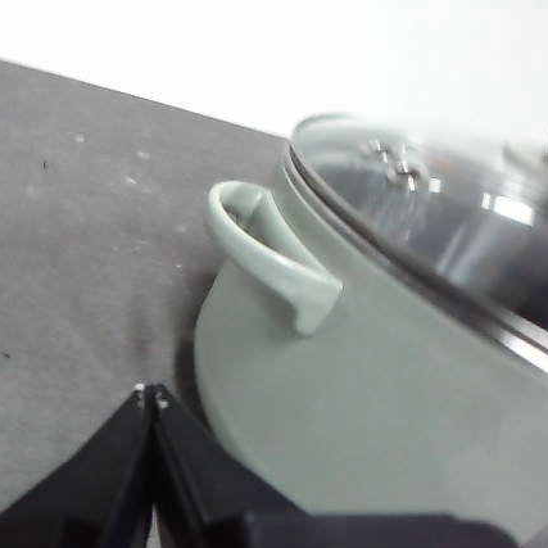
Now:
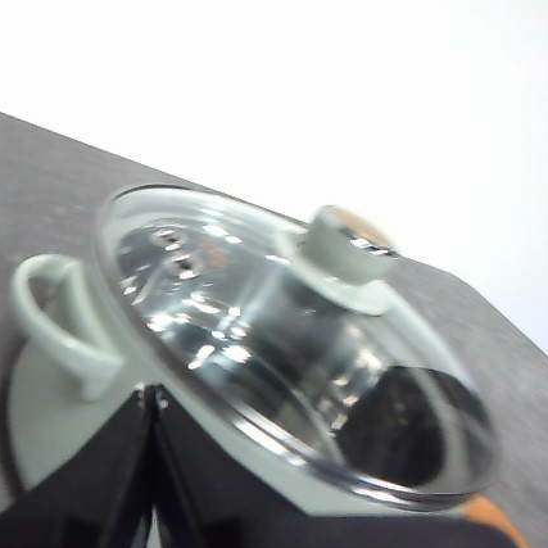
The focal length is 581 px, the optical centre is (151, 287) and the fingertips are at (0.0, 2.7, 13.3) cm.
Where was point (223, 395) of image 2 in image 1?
[487, 310]
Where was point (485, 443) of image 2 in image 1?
out of view
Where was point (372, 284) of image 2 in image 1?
out of view
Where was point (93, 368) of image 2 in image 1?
[307, 293]
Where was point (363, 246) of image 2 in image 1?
out of view
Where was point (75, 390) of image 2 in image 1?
[284, 324]
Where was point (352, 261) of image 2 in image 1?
out of view
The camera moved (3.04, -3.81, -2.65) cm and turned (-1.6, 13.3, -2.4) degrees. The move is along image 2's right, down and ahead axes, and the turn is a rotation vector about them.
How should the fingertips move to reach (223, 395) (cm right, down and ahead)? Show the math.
Same point in image 1: (487, 310)
Lens distortion: small
Corrected for the turn = (487, 310) rotated by (1.6, -13.3, 2.4) degrees = (325, 302)
Shift in x = 325 - 223 = 102 px
Pixels from centre = 325 - 151 = 174 px
Depth = (focal length · move right - pixels from centre · move ahead) / shift = (581 · 3.04 - 174 · (-2.65)) / 102 = (1766.24 - (-461.1)) / 102 = 2227.34 / 102 = 21.8 cm
Right of the camera = (x - centre x) · depth / focal length = (223 - 151) · 21.8 / 581 = 2.7 cm
Down from the camera = (y - centre y) · depth / focal length = (395 - 287) · 21.8 / 581 = 4.1 cm
From the fingertips = (right, down, depth) - fingertips = (2.7, 4.1, 21.8) - (0.0, 2.7, 13.3) = (2.7, 1.4, 8.5) cm
Is that point where the fingertips would close? no
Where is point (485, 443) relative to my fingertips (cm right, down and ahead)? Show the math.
Same point in image 1: out of view, so can't triangulate
Depth by eye ≈ 30.6 cm
Right of the camera = (x - centre x) · depth / focal length = (485 - 151) · 30.6 / 581 = 17.6 cm
Down from the camera = (y - centre y) · depth / focal length = (443 - 287) · 30.6 / 581 = 8.2 cm
From the fingertips = (right, down, depth) - fingertips = (17.6, 8.2, 30.6) - (0.0, 2.7, 13.3) = (17.6, 5.5, 17.3) cm
Is that point where the fingertips would close? no
